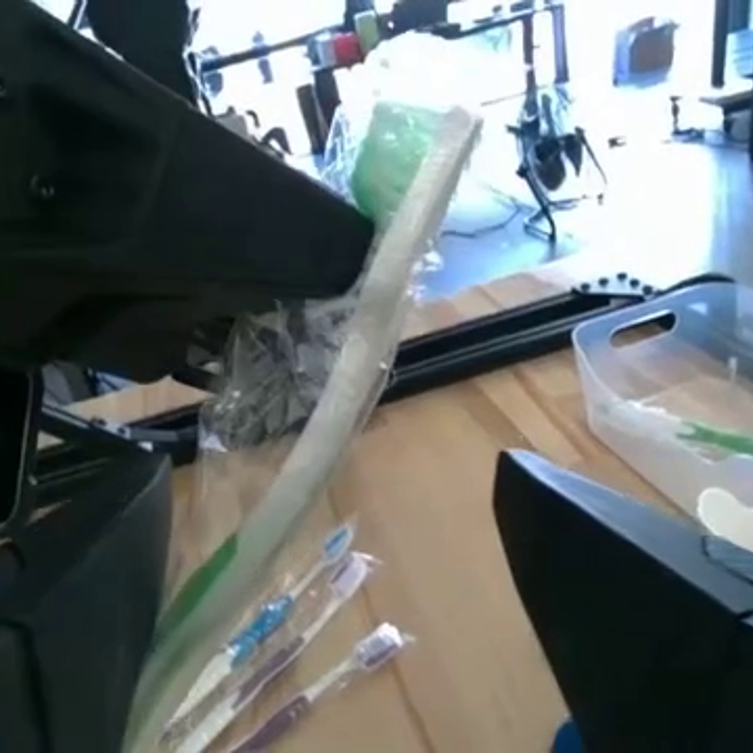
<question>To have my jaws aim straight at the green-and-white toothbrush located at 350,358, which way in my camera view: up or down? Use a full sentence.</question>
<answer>In image space, the end effector points at the green-and-white toothbrush located at 350,358 after moving up.</answer>
